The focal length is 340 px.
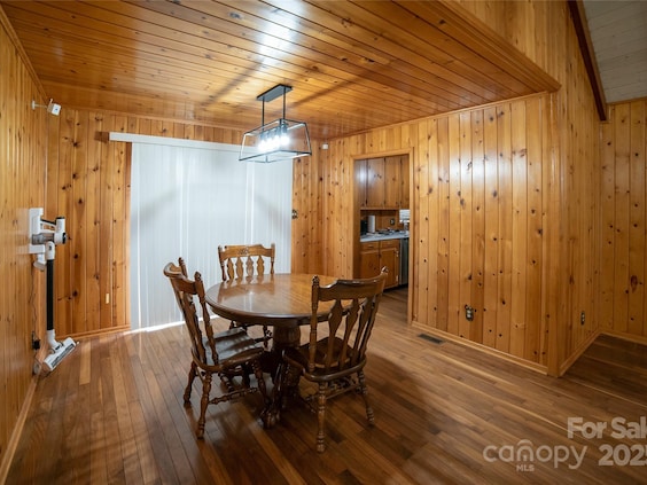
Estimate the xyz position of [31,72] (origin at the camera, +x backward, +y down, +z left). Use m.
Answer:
(-2.33, -1.17, 2.02)

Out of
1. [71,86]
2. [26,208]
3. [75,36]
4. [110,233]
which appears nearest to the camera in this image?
[75,36]

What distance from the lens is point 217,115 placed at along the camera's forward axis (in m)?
3.53

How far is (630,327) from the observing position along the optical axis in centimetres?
362

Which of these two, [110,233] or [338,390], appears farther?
[110,233]

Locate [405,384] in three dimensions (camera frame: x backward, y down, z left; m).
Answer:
(-2.58, 1.07, -0.62)

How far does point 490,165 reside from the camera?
3119mm

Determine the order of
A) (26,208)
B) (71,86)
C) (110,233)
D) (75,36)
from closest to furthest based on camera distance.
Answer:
(75,36), (26,208), (71,86), (110,233)

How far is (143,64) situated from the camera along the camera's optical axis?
2286mm

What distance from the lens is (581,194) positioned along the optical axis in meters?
3.13

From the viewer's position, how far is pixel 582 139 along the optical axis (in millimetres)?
3166

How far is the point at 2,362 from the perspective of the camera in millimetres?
1693

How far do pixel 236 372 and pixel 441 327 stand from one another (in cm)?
224

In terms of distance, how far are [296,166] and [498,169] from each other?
2555mm

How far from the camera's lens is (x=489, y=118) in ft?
10.2

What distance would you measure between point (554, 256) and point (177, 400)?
3022 mm

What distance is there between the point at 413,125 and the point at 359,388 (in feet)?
9.25

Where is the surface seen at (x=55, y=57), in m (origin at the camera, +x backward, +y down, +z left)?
(-2.17, -1.19, 1.72)

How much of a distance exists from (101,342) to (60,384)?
0.82m

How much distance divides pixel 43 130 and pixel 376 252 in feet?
13.7

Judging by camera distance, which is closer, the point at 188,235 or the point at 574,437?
the point at 574,437

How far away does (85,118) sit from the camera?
3262mm

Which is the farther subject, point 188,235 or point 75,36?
point 188,235
